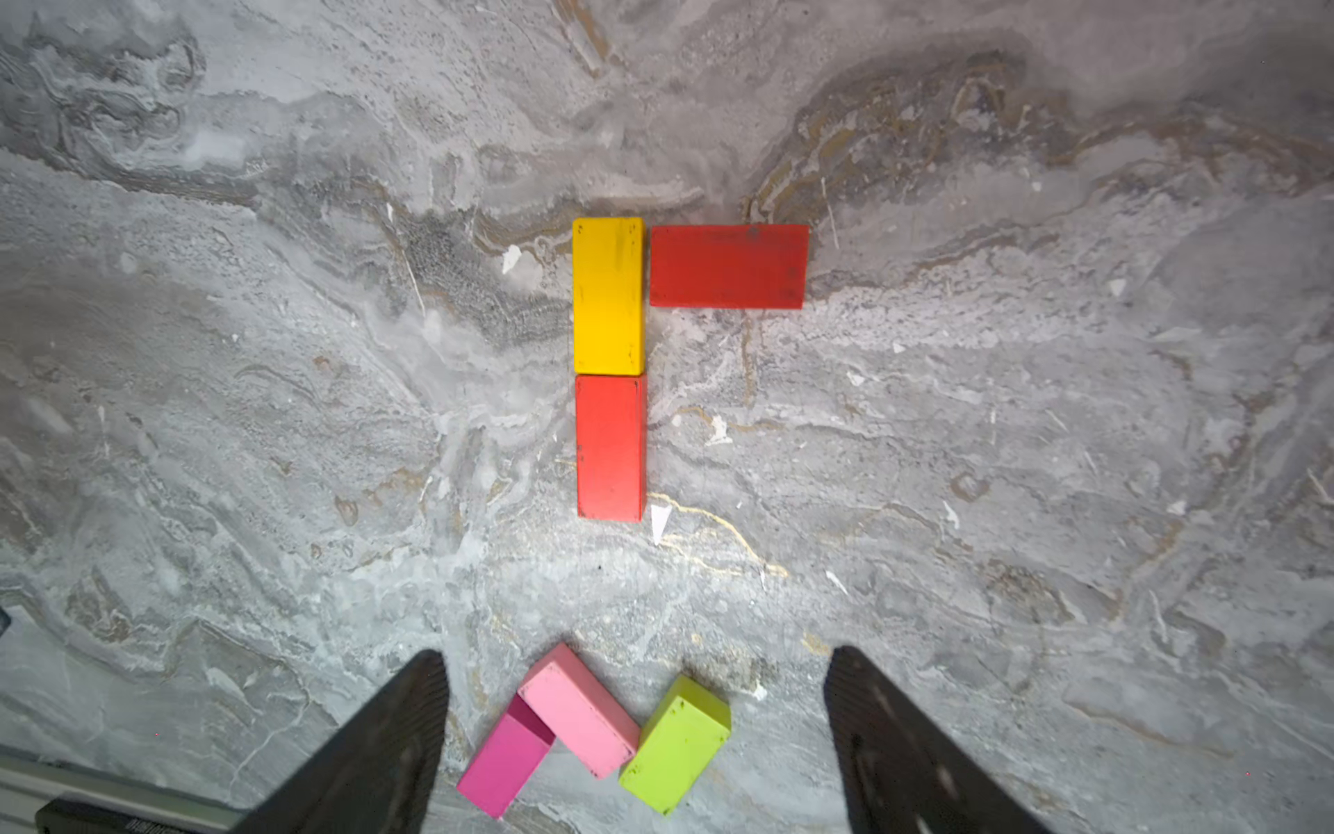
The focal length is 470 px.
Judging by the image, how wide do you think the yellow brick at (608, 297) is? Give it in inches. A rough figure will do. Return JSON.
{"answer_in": 1}
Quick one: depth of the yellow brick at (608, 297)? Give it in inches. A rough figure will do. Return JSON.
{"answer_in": 8}
